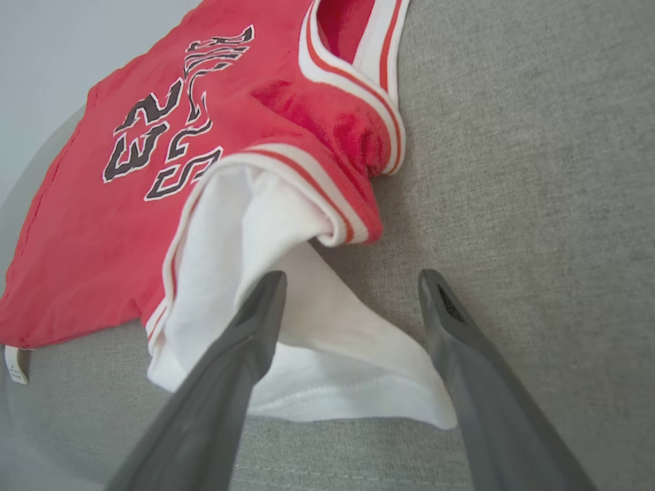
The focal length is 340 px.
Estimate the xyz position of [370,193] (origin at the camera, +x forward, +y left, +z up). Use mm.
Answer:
(121, -16, 19)

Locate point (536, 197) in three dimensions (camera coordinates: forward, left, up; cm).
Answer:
(10.0, -6.7, 1.5)

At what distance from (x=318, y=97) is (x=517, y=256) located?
0.324 ft

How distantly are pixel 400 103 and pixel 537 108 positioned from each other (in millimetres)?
54

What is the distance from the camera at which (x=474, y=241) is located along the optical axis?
0.353ft

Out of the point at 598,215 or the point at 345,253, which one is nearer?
the point at 598,215

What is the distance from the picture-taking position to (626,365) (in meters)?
0.08

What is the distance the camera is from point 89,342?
22.2 centimetres

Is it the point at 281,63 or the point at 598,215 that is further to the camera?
the point at 281,63

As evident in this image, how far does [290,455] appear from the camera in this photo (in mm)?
122

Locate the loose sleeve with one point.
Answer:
[247, 225]

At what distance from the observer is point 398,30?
15.1 centimetres

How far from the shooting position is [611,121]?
9.4 centimetres

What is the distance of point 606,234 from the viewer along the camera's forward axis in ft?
0.28

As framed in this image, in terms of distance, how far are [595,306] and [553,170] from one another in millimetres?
44

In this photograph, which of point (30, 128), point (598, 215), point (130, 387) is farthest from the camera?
point (30, 128)

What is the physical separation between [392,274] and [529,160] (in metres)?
0.06

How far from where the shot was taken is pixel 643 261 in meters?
0.08
